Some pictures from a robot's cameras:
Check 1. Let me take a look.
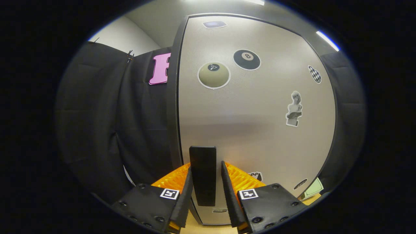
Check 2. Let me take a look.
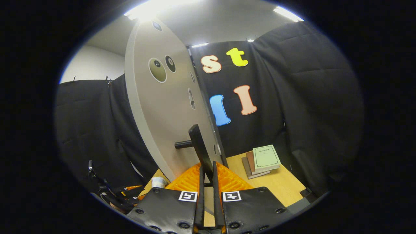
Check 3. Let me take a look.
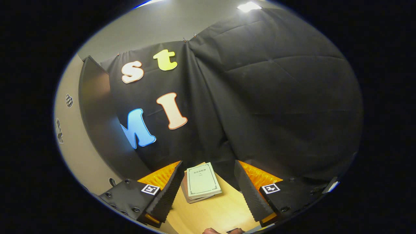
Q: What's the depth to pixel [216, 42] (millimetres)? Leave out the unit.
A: 570
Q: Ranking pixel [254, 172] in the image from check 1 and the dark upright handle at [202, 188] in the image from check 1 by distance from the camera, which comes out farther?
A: pixel [254, 172] in the image from check 1
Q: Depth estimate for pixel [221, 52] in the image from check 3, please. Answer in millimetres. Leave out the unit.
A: 583
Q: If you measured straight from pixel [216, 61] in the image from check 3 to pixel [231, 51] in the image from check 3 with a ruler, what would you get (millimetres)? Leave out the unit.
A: 141
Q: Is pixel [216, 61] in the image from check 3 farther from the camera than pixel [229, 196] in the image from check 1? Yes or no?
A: yes
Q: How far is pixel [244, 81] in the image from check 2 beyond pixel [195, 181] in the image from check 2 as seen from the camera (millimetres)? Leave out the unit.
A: 645
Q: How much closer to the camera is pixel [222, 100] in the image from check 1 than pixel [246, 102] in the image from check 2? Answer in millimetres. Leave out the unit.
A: 616
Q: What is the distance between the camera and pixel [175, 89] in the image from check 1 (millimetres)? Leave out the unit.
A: 134
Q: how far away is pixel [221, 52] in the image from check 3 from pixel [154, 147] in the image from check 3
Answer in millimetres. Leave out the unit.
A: 915
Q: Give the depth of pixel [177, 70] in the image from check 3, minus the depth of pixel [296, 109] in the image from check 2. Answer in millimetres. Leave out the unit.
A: 187
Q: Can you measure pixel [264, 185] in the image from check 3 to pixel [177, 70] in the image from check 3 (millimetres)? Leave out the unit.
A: 923
